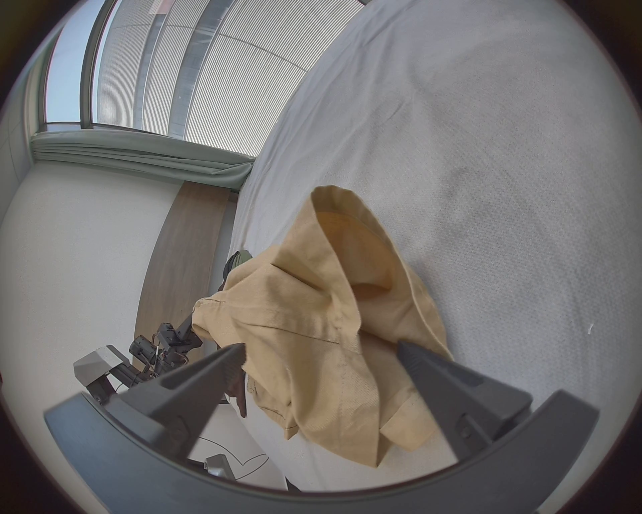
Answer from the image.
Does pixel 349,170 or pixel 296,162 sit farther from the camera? Pixel 296,162
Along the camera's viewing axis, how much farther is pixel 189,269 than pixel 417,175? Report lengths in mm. 767 mm
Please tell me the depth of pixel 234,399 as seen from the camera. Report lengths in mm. 502 mm
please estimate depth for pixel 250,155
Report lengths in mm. 1128 mm
